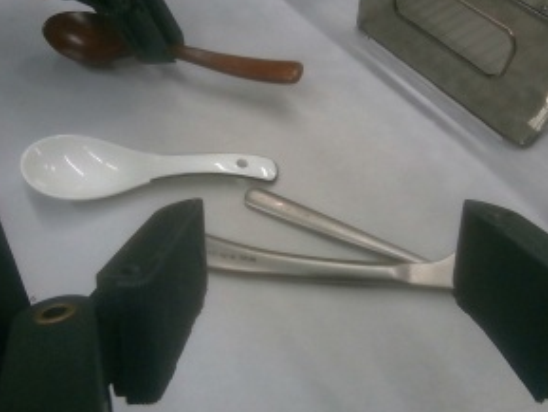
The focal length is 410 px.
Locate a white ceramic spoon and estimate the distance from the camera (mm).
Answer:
[95,168], 230 mm

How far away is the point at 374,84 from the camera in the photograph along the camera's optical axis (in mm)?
270

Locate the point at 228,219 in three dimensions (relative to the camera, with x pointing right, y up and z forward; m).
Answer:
(-0.024, -0.007, 0.225)

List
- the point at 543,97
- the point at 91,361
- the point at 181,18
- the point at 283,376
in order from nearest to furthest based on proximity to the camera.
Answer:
the point at 91,361
the point at 283,376
the point at 543,97
the point at 181,18

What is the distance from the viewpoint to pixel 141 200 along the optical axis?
0.233m

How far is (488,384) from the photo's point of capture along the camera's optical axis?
177 millimetres

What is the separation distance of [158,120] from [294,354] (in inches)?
6.45

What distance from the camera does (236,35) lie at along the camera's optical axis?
300 mm

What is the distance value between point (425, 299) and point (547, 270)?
0.445 ft

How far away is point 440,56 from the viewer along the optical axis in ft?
0.805

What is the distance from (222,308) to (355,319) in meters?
0.063

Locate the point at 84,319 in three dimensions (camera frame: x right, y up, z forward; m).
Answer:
(-0.028, -0.017, 0.063)

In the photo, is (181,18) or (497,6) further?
(181,18)

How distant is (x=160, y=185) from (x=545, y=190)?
217 millimetres

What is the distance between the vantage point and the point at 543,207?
0.218 metres

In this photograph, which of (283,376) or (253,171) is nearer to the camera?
(283,376)

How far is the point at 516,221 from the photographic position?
0.275 feet

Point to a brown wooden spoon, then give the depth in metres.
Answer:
(237, 63), 0.255 metres

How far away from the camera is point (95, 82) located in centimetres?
28.2
